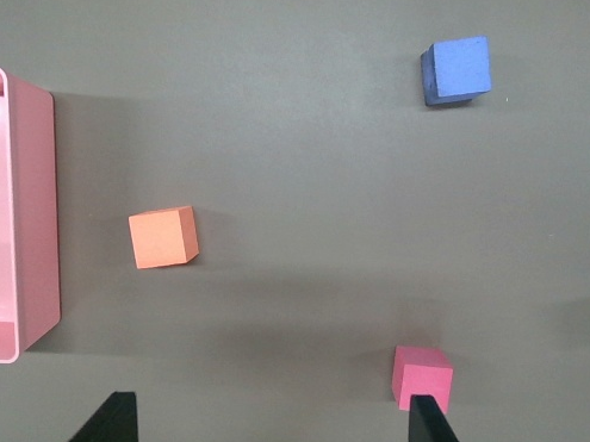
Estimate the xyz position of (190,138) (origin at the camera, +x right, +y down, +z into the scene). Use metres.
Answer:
(-0.130, -0.102, 0.580)

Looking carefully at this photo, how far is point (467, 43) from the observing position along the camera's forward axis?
49.7 centimetres

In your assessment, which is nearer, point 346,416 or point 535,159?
point 535,159

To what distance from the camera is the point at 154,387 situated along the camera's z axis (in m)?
0.620

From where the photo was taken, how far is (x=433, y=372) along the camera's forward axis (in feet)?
1.762

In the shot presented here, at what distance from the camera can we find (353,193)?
0.580m

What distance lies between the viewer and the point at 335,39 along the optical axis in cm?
56.0

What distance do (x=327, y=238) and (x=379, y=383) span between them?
20.6 centimetres

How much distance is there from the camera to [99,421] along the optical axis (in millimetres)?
129

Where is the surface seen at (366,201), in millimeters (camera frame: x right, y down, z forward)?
(90, -24, 580)

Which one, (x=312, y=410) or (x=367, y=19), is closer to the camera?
(x=367, y=19)

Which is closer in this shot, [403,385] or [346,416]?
[403,385]

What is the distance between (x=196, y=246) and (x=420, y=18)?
1.279 ft

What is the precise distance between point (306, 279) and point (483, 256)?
0.227 m

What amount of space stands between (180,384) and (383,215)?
0.351m

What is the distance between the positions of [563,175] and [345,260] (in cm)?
29.2

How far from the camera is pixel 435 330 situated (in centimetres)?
59.5

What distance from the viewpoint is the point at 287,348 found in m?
0.606

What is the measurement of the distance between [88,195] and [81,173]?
1.17 inches

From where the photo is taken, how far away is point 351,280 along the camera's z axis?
0.592m

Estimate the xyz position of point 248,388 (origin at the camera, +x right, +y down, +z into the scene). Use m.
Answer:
(-0.062, 0.225, 0.615)
